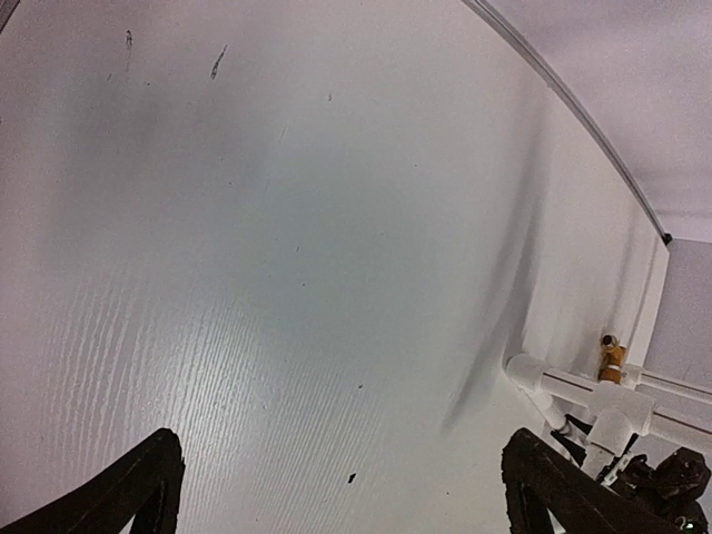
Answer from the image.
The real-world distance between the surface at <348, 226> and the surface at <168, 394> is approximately 17.4 cm.
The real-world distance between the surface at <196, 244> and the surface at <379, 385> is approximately 18.5 cm.
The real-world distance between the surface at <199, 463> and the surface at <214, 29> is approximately 30.7 cm.
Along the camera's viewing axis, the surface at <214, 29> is 21.1 cm out.
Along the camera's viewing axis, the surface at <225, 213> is 23.3 cm out.
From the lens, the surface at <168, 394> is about 22.6 cm away.
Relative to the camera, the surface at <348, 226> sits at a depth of 27.4 cm.
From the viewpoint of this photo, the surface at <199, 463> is 24.0 cm away.
